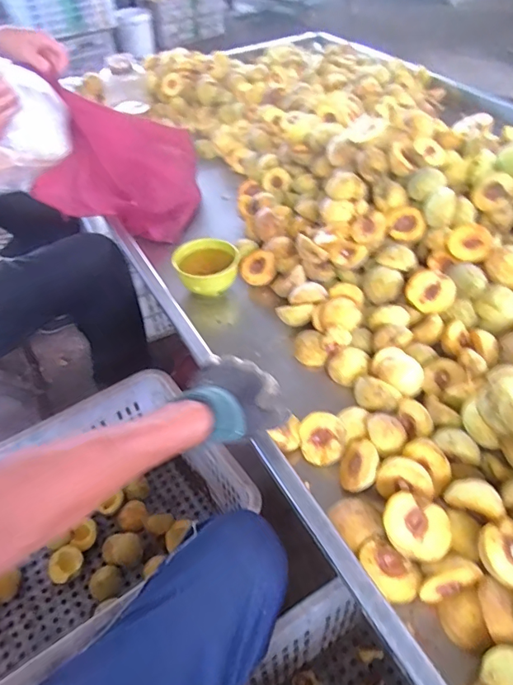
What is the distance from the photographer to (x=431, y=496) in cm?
52.1

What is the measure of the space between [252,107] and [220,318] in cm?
70.1

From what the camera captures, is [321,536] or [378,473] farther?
[378,473]

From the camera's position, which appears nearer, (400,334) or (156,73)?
(400,334)

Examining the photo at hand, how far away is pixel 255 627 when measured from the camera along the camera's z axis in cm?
45.1

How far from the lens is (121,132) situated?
941mm

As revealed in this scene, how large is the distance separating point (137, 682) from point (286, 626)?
234 millimetres

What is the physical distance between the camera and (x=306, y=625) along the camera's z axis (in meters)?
0.617

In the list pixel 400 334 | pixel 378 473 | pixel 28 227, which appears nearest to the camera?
pixel 378 473

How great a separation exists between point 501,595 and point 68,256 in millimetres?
839

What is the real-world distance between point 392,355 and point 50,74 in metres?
0.740

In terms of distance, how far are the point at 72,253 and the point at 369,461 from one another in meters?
0.665

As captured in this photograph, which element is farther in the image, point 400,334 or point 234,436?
point 400,334

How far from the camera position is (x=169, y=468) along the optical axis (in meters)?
1.017

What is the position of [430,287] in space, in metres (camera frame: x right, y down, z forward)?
(0.259, -0.082, 0.707)

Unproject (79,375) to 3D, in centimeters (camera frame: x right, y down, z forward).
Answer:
(-45.8, 8.4, 123.3)

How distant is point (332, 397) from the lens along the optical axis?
0.673 m

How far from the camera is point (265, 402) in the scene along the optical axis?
53.2 centimetres

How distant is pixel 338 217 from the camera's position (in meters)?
0.801

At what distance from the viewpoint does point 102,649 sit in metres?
0.436

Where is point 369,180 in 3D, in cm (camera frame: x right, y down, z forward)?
(19.0, -27.4, 80.3)

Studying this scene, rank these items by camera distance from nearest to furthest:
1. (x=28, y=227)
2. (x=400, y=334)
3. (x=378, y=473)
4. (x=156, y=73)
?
(x=378, y=473) < (x=400, y=334) < (x=28, y=227) < (x=156, y=73)

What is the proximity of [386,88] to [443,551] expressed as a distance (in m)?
1.234
